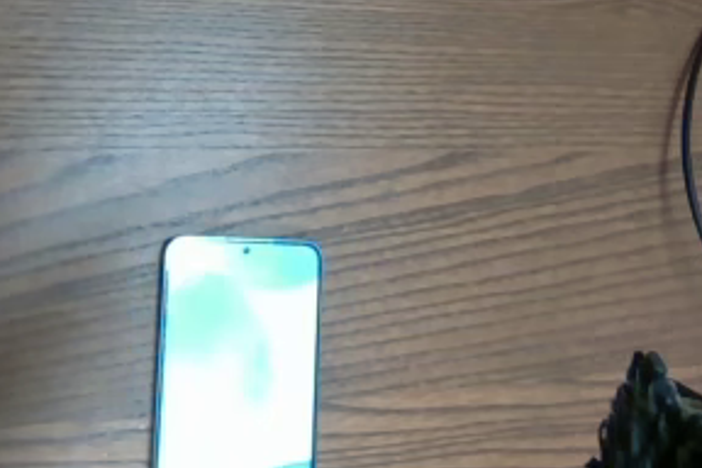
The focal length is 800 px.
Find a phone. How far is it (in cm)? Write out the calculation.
Pixel: (240, 283)
Edges: (157, 400), (315, 407)
Span in the image = sqrt((315 - 157)**2 + (407 - 400)**2) = 158 px
Physical span ~ 7.4 cm
Depth = focal length * physical span / span in the image = 800 * 7.4 / 158 = 37.5 cm
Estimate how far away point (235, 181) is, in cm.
38.0
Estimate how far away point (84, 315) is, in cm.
35.5
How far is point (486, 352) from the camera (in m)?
0.405
